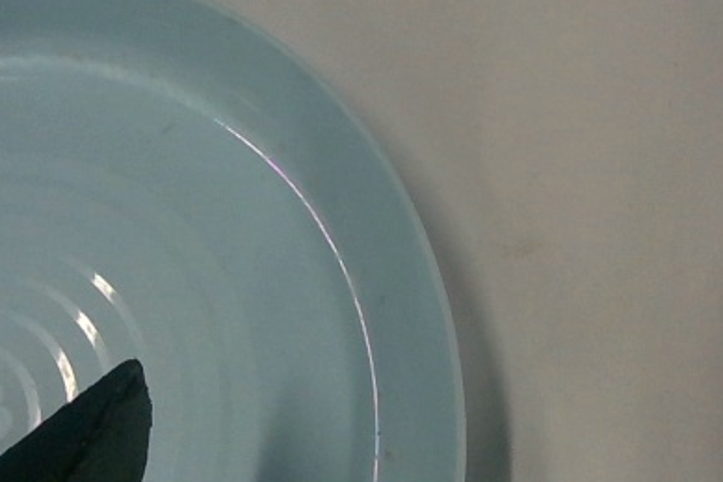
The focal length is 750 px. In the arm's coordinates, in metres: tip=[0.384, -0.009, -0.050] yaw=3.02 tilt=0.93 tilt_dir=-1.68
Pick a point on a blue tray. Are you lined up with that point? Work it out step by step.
Blue tray: at (64, 319)
Spot straight below the gripper: (446, 416)
Offset right in the picture ≈ -0.070 m
Offset up in the picture ≈ 0.018 m
Picture right, in the arm's axes = (cos(yaw), sin(yaw)) = (cos(3.02), sin(3.02)) = (-0.993, 0.121)
Picture up, in the arm's axes = (-sin(yaw), cos(yaw)) = (-0.121, -0.993)
Move = offset right × picture right + offset up × picture up = -0.070 × (-0.993, 0.121) + 0.018 × (-0.121, -0.993) = (0.067, -0.026) m
Goal = tip + move = (0.384, -0.009) + (0.067, -0.026) = (0.451, -0.035) m
Distance to move = √(0.067² + (-0.026)²) = 0.072 m
Lined up (within 0.02 m)? 0.072 ≥ 0.02, so no
